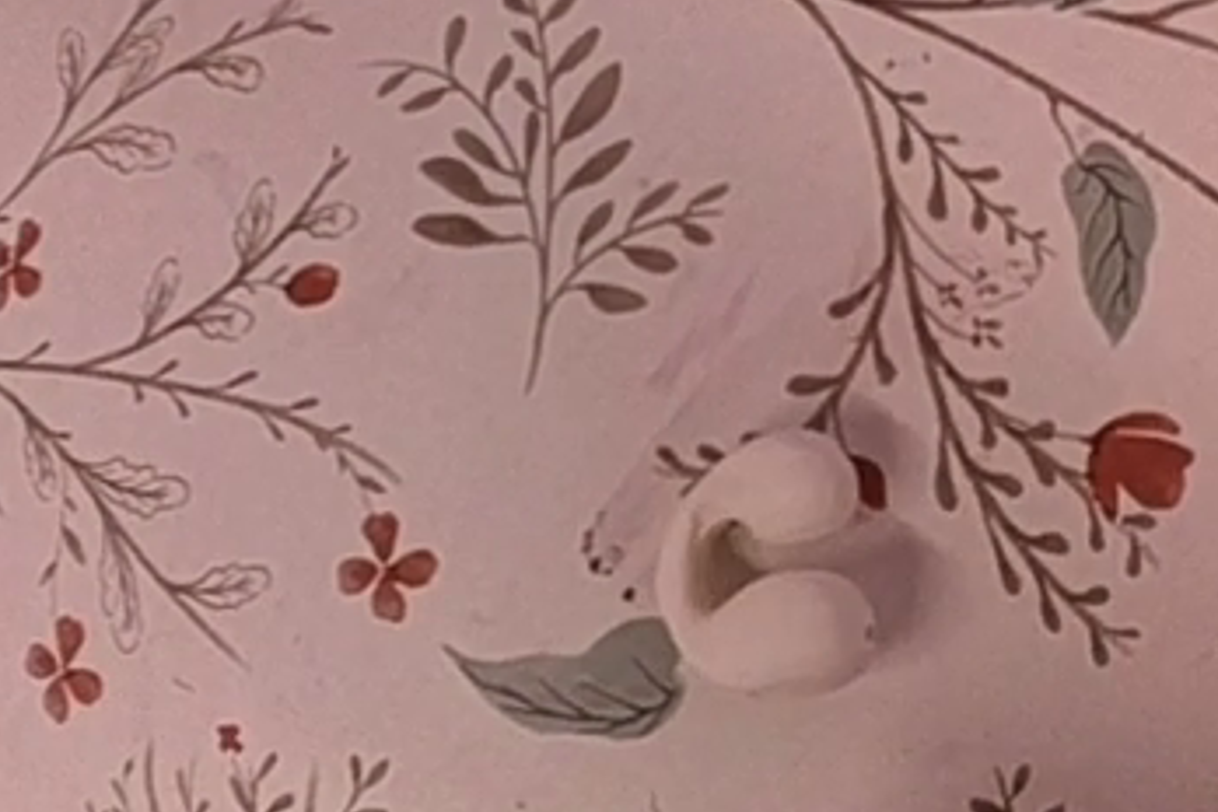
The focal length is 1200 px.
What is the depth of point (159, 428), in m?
0.146
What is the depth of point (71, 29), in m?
0.163
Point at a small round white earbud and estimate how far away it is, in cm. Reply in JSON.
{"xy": [761, 621], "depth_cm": 12.9}
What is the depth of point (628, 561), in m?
0.133
